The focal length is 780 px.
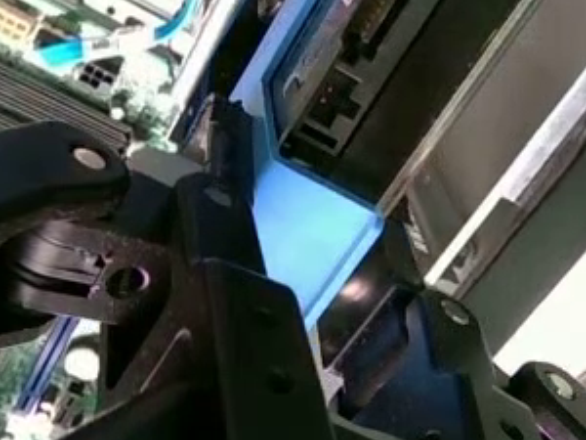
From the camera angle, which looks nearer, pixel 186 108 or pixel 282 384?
pixel 282 384

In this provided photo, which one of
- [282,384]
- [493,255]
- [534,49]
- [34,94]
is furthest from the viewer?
[34,94]

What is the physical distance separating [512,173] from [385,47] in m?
0.06

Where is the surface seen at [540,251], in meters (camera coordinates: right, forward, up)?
(0.059, 0.189, -0.008)

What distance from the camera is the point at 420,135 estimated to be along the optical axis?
0.468 feet

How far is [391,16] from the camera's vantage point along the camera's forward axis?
0.14 metres

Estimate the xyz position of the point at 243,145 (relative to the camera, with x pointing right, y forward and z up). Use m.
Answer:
(-0.009, 0.142, 0.014)

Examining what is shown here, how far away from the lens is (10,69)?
0.31m

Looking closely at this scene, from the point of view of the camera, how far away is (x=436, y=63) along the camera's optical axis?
5.46 inches

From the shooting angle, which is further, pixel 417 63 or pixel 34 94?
pixel 34 94

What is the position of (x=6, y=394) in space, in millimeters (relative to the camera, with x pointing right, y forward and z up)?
(-151, 398, -92)

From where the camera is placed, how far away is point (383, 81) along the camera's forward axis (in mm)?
140

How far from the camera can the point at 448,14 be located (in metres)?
0.14

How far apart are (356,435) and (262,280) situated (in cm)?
2.2

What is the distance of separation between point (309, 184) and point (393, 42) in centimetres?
2.9

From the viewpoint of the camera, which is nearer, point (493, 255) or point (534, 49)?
point (493, 255)

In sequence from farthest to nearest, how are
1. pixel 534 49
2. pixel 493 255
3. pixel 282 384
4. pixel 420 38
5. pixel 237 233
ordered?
pixel 534 49 → pixel 493 255 → pixel 420 38 → pixel 237 233 → pixel 282 384

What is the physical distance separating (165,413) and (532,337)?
37.2 centimetres

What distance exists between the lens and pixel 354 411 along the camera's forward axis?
0.13 metres

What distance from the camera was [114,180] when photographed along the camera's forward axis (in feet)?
0.35

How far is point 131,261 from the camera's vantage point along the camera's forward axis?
0.348 feet
